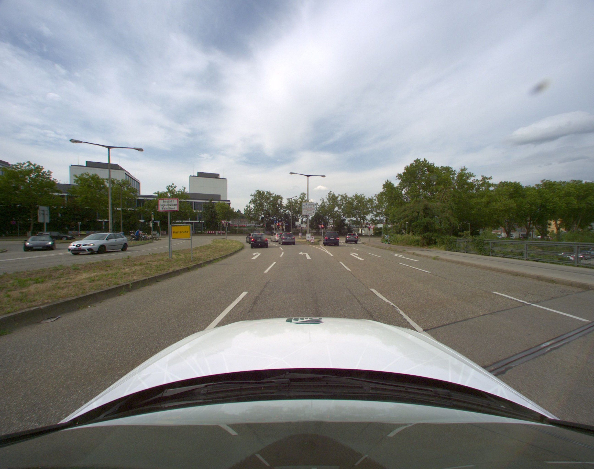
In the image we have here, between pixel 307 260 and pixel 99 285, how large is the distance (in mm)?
8485

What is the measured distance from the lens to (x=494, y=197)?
60.8 metres

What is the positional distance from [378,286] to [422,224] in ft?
62.7

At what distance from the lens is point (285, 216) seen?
68244 mm

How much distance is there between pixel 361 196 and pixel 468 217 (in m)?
30.8

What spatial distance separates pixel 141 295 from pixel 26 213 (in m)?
64.5

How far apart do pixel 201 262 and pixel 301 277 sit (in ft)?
18.1

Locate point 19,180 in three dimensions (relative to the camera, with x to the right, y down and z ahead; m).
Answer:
(-52.03, -9.53, 40.99)

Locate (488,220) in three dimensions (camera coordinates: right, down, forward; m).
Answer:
(49.66, -3.25, 58.97)

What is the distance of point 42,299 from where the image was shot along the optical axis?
431 centimetres

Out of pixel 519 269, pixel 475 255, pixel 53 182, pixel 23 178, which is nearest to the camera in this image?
pixel 519 269

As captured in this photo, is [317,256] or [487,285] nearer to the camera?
[487,285]

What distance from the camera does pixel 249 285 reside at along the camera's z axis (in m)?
6.41

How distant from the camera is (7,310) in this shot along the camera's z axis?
372cm

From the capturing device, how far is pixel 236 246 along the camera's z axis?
22.3 m

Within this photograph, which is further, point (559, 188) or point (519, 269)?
point (559, 188)

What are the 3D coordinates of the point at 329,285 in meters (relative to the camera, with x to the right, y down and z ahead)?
(0.82, 1.50, 6.45)

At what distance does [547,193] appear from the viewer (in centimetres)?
7114

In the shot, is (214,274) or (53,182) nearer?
(214,274)

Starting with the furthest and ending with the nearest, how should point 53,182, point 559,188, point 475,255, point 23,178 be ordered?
point 559,188
point 53,182
point 23,178
point 475,255

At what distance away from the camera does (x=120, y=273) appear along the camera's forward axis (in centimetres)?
685

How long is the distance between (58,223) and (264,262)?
59.6m

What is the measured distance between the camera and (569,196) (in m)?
76.9
